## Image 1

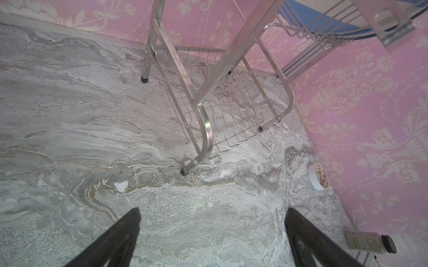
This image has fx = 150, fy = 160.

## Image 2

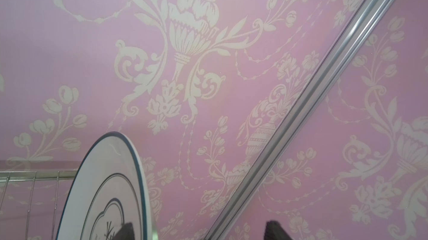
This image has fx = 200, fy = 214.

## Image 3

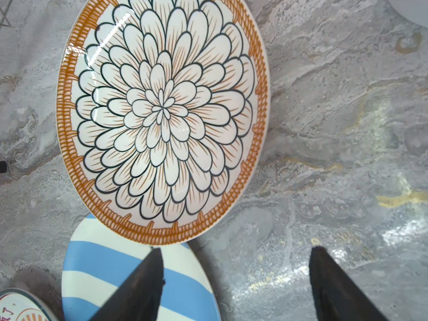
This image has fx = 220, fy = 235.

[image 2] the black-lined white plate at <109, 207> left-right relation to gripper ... left
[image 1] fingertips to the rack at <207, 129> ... 133 millimeters
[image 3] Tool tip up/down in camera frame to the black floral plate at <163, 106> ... up
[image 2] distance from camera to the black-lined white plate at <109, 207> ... 192 millimeters
